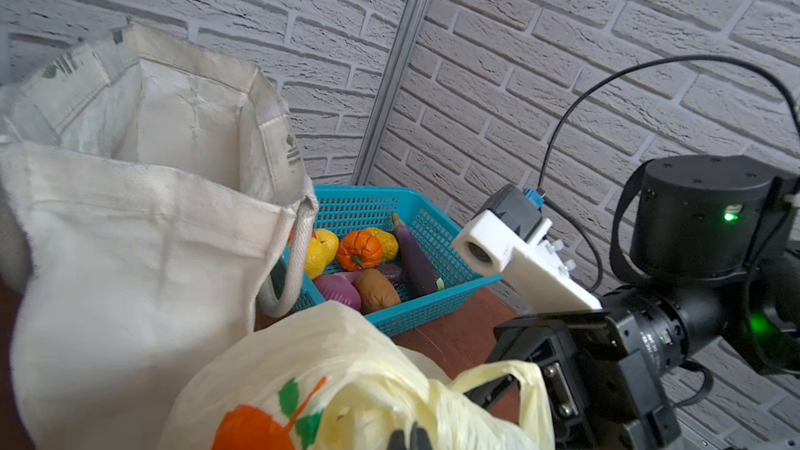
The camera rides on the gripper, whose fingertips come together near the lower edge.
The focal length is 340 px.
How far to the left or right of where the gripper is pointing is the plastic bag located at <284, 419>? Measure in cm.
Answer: 4.0 cm left
